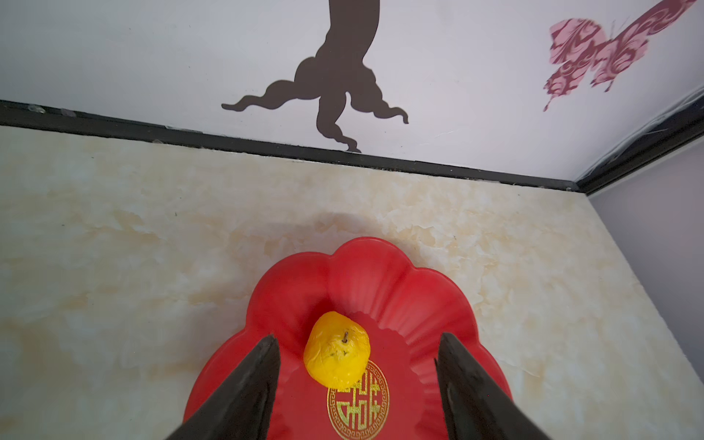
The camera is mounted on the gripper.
depth from camera for the red flower-shaped fruit bowl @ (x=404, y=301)
I need it in centimetres. -> 26.0 centimetres
Right or left: which way to slide the gripper toward the red flower-shaped fruit bowl? -> right
